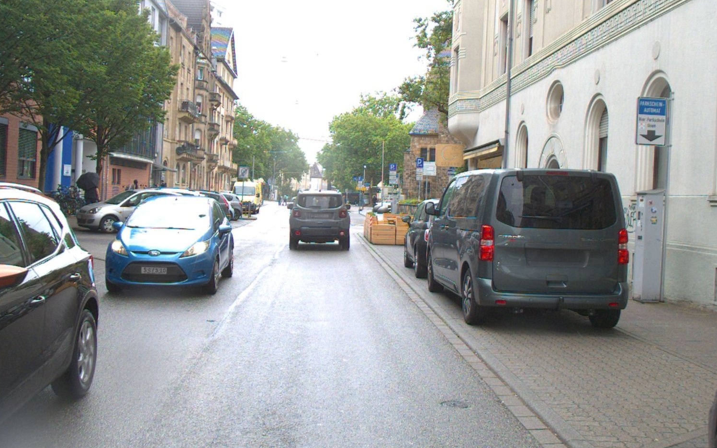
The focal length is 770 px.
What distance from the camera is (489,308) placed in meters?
9.20

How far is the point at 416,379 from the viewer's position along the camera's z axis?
22.3 ft

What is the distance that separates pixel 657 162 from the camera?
14.4 metres

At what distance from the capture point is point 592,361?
7.48m

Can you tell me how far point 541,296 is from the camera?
29.5ft

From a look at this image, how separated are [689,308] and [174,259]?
25.1 ft

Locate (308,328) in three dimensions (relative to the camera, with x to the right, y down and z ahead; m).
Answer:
(-0.58, 1.16, 9.06)

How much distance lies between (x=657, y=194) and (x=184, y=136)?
6727cm

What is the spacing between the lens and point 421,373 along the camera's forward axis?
22.7 feet

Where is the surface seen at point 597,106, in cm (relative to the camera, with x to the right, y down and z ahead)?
(526, -246, 1716)

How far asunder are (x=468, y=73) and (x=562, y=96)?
374 inches

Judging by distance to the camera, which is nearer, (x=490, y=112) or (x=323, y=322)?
(x=323, y=322)

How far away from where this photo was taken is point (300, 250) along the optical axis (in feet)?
71.8

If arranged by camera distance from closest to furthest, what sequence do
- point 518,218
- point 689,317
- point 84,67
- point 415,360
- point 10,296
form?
point 10,296, point 415,360, point 518,218, point 689,317, point 84,67

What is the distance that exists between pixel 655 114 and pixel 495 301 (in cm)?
540

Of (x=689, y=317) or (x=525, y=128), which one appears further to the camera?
(x=525, y=128)

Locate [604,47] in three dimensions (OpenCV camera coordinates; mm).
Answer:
(5227, -3582, 16510)

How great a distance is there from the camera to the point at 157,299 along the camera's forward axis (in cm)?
1120

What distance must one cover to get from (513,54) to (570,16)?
17.5 feet

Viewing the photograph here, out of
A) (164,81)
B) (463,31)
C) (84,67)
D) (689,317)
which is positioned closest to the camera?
(689,317)

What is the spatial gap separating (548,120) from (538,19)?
10.2 feet

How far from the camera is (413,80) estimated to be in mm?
45994

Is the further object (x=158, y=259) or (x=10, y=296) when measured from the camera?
(x=158, y=259)
